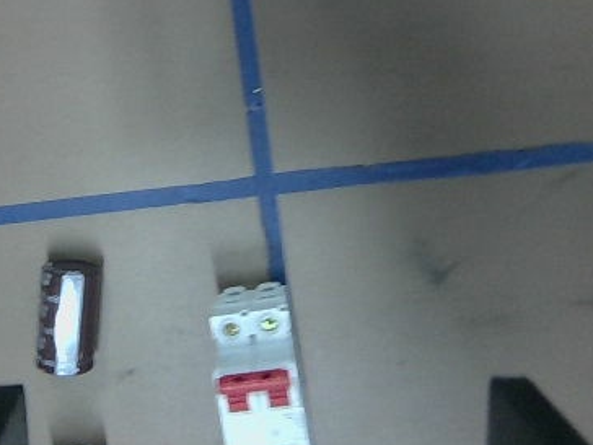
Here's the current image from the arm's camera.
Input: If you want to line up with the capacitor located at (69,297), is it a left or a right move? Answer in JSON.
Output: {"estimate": "left"}
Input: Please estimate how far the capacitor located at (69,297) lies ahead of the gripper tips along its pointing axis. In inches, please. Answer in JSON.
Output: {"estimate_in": 8.2}
